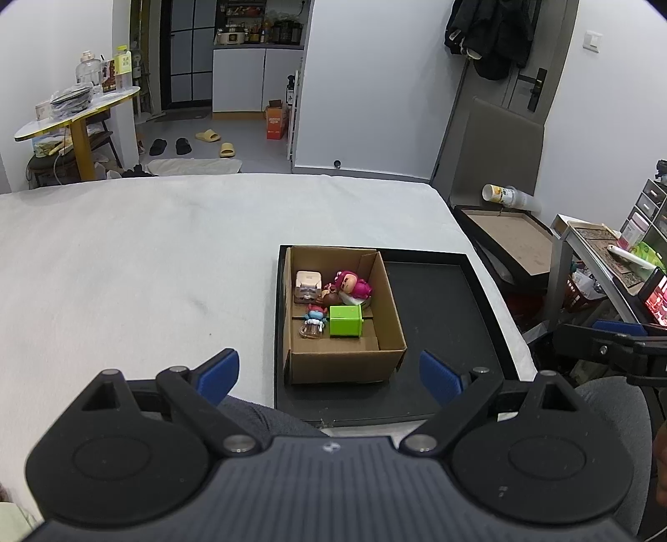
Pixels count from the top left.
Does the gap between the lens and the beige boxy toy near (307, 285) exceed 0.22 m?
yep
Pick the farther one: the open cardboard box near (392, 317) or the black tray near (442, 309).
the black tray
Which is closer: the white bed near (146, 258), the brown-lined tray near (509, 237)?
the white bed
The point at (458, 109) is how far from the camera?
1572 mm
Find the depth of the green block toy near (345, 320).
479 mm
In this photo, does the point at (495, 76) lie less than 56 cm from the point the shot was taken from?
nope
